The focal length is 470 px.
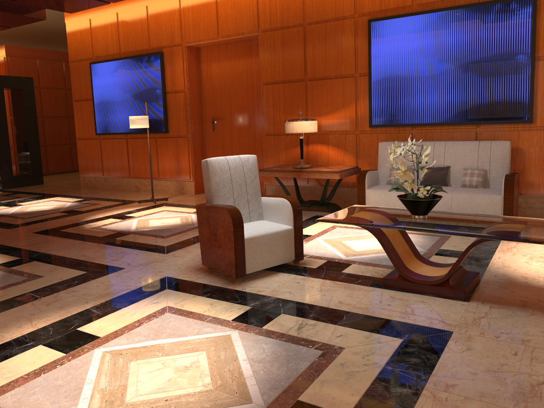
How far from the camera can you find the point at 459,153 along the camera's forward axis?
5747 mm

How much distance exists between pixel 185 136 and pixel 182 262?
4.50 metres

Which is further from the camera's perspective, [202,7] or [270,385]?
[202,7]

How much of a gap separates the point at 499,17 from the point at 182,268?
15.1 feet

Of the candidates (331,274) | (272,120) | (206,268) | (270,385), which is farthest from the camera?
(272,120)

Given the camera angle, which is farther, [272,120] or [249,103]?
[249,103]

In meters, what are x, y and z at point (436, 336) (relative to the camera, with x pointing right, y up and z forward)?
(0.94, -0.87, 2.69)

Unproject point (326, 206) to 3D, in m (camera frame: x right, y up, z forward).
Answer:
(0.75, -0.30, 6.40)

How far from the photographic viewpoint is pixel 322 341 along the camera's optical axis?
8.81ft

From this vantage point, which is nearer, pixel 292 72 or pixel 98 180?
pixel 292 72

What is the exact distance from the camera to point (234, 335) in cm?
280

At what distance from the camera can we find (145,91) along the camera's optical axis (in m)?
8.75

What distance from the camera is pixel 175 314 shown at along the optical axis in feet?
10.3

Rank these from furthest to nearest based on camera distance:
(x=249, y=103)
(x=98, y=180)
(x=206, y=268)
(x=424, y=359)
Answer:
1. (x=98, y=180)
2. (x=249, y=103)
3. (x=206, y=268)
4. (x=424, y=359)

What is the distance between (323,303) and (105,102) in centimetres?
753

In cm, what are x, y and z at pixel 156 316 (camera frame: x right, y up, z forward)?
(-77, -87, 313)

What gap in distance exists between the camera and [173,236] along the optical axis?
540 cm

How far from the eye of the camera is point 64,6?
7791 millimetres

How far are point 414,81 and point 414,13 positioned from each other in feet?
2.81

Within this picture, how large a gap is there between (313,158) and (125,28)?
181 inches

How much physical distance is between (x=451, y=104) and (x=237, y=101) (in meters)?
3.68

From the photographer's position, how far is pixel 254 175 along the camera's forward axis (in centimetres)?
429

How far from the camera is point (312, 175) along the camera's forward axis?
20.3ft
